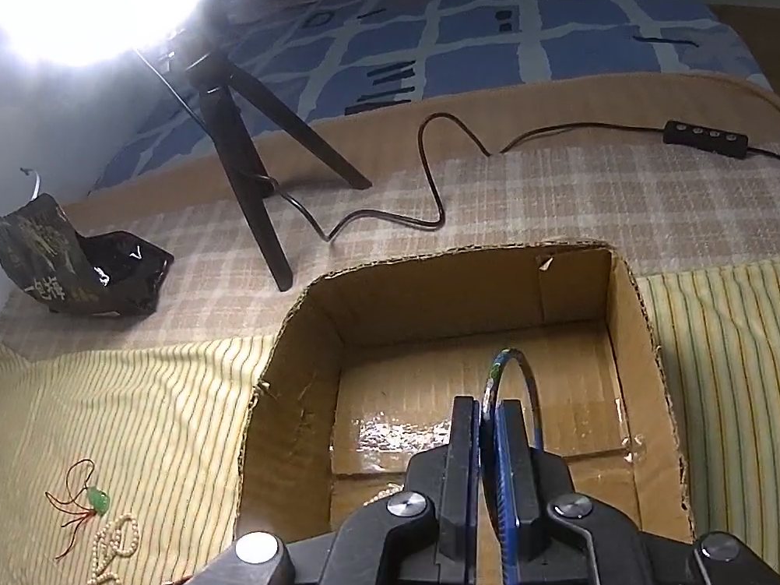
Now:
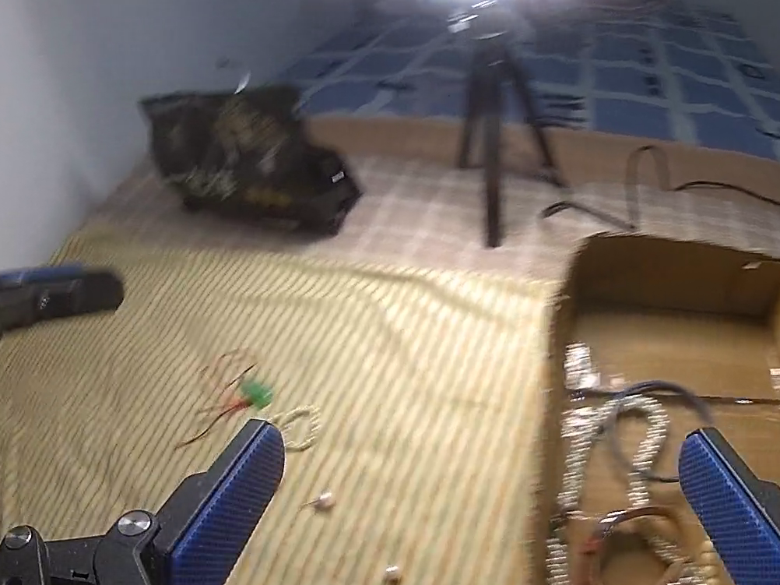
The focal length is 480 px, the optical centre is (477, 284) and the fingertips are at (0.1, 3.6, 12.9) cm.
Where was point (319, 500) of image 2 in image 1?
out of view
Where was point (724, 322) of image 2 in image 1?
[546, 340]
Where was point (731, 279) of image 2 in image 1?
[535, 281]
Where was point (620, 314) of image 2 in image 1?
[405, 357]
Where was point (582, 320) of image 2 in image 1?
[352, 377]
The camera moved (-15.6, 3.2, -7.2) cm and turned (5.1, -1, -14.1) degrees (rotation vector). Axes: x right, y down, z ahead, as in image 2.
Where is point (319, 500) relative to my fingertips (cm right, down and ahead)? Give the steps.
Same point in image 1: out of view, so can't triangulate
Depth by eye ≈ 25.7 cm
Right of the camera ≈ -9.5 cm
Down from the camera ≈ 13.0 cm
Offset = (right, down, depth) - fingertips = (-9.5, 13.0, 25.7) - (0.1, 3.6, 12.9) = (-9.6, 9.4, 12.8) cm
Is that point where the fingertips would close? no
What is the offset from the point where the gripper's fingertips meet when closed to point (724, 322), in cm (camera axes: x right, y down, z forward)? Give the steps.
Same point in image 1: (546, 340)
Lens distortion: too large to triangulate
Depth by eye ≈ 32.6 cm
Right of the camera ≈ 18.6 cm
Down from the camera ≈ 2.9 cm
Offset = (right, down, depth) - fingertips = (18.6, 2.9, 32.6) - (0.1, 3.6, 12.9) = (18.5, -0.7, 19.7) cm
Is that point where the fingertips would close? no
